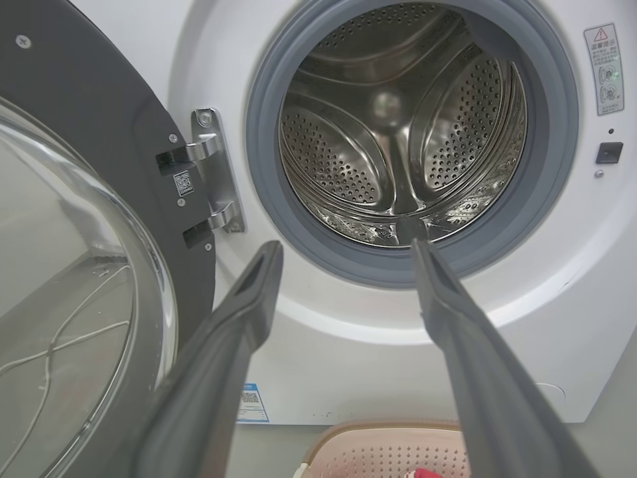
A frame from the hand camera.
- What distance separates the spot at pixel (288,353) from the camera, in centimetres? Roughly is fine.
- 49 centimetres
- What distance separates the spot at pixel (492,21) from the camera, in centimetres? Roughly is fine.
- 27 centimetres
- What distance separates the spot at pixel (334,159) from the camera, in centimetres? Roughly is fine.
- 75 centimetres
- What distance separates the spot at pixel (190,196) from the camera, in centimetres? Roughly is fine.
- 33 centimetres
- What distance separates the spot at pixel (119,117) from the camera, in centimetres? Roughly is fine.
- 26 centimetres
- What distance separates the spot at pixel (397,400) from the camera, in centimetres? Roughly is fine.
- 52 centimetres
